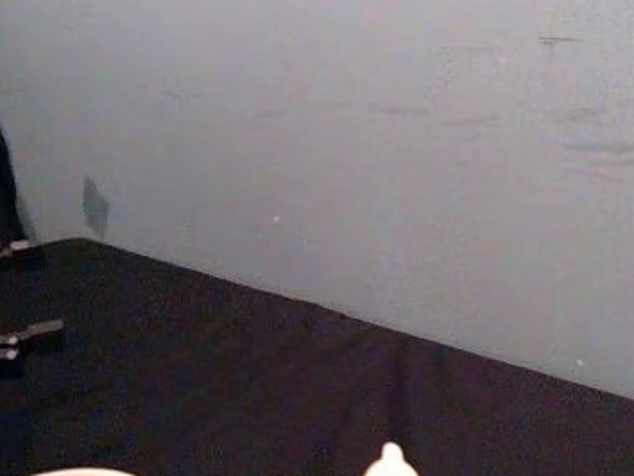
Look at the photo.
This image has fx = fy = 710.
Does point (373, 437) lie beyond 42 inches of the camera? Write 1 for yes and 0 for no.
0

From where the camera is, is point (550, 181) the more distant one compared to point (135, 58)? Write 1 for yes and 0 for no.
0

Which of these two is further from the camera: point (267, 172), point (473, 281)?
point (267, 172)

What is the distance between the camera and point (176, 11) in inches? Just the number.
24.9

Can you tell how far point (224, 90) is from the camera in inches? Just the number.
24.6

